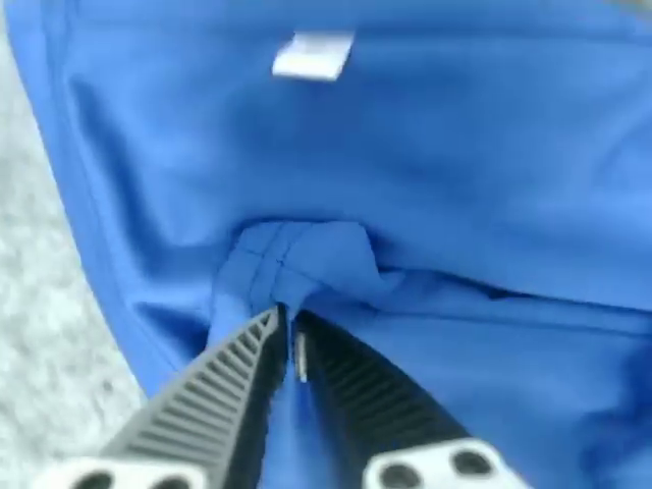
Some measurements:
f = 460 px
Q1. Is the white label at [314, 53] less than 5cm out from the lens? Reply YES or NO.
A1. NO.

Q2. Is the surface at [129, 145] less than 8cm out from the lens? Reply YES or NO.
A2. NO.

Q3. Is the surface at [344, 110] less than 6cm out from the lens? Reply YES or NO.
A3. NO.

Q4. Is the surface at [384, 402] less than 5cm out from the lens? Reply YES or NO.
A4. NO.

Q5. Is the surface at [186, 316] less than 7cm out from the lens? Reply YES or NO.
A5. NO.

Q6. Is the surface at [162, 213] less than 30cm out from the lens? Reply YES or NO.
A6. YES.

